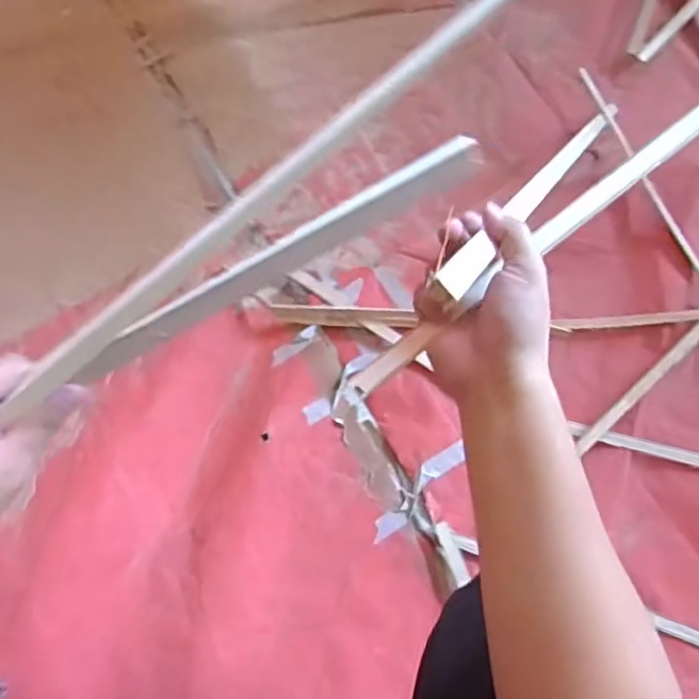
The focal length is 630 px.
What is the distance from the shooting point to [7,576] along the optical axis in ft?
2.32

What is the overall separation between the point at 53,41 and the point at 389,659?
3.460 ft

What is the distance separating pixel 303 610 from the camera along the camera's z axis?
0.75 m

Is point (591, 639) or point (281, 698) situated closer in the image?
point (591, 639)

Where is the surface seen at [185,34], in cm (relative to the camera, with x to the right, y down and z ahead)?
(-26.7, -50.9, 103.3)

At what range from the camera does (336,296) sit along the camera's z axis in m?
0.89

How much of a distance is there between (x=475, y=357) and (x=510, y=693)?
0.20 metres

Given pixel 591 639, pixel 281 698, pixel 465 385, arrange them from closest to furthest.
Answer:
pixel 591 639 → pixel 465 385 → pixel 281 698

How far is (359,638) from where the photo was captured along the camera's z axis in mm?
741

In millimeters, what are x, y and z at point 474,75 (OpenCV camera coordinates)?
(201, -441, 1039)

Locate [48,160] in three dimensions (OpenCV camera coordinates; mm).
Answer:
(-463, -289, 963)

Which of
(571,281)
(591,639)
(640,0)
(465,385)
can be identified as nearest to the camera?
(591,639)

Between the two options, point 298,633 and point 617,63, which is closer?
point 298,633

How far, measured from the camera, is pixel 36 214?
933mm

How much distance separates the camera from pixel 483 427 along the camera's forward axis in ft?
1.33

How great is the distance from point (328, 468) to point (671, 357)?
49.2 centimetres

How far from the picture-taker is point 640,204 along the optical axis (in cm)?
95.4

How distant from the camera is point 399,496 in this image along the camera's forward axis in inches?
31.69

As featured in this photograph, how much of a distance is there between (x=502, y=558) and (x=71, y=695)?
0.56 metres

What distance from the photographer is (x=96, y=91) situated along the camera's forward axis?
99.6cm

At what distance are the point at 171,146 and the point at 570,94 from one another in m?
0.66

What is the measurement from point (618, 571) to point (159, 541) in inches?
22.09

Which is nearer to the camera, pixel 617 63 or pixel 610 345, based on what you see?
pixel 610 345
